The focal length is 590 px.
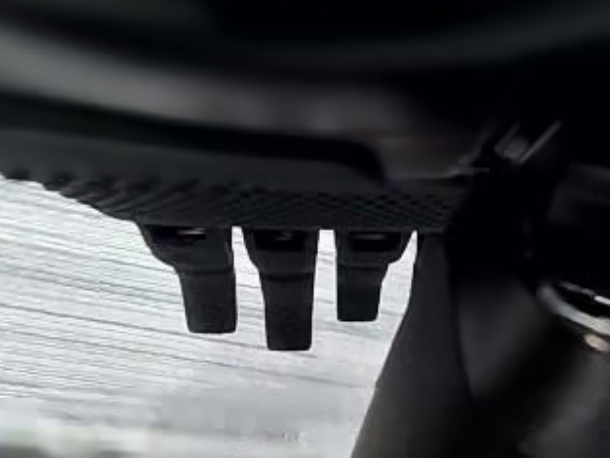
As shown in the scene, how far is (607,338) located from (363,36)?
41 mm

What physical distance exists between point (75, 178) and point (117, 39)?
0.024 m

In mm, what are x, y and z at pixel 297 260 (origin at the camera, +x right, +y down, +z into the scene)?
(-2, 7, 131)

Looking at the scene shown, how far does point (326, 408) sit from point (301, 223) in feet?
1.673

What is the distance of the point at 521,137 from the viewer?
64mm

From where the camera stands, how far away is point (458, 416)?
2.83 inches

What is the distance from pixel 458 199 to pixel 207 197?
0.107ft

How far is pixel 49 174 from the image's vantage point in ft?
0.248

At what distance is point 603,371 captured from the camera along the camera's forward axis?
0.061 m

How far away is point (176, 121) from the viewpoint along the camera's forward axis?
0.064 metres

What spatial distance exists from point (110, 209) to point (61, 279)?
0.555 m

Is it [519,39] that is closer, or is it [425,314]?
[519,39]

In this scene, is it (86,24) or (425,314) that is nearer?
(86,24)

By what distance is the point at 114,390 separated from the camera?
56.6 cm

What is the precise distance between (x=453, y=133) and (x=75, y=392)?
0.573m

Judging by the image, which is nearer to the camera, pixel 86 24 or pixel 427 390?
pixel 86 24

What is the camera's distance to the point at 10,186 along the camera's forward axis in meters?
0.628

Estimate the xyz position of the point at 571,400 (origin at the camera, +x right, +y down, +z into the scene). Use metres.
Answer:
(0.030, 0.020, 0.063)

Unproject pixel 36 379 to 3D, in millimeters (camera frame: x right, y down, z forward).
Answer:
(-245, 140, 566)

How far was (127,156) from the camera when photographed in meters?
0.070

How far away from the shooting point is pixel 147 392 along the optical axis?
0.567m
